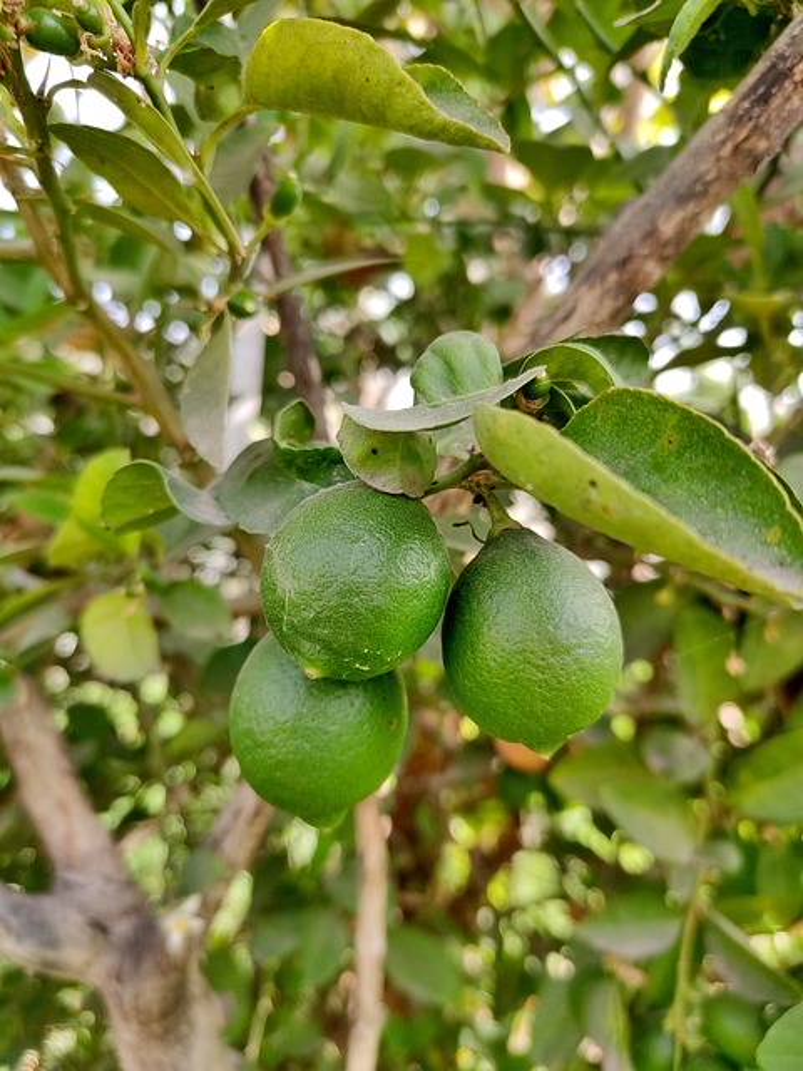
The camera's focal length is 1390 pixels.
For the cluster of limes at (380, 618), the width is 9 centimeters.
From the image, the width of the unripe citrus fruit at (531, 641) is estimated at 4 centimeters.
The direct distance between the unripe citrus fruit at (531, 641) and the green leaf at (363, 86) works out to 13 centimeters.
